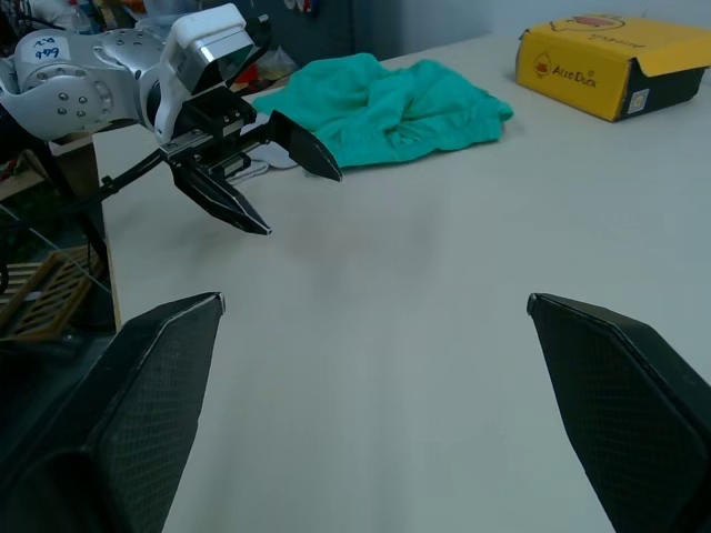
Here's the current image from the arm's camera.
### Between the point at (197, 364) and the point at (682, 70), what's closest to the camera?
The point at (197, 364)

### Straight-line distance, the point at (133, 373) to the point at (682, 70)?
0.649 m

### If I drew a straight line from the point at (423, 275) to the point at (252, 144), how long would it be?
0.171 m

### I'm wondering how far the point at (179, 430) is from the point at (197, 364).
0.015 m

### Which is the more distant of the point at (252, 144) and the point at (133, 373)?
The point at (252, 144)

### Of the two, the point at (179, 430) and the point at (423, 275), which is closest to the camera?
The point at (179, 430)

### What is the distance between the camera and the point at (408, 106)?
0.529 m

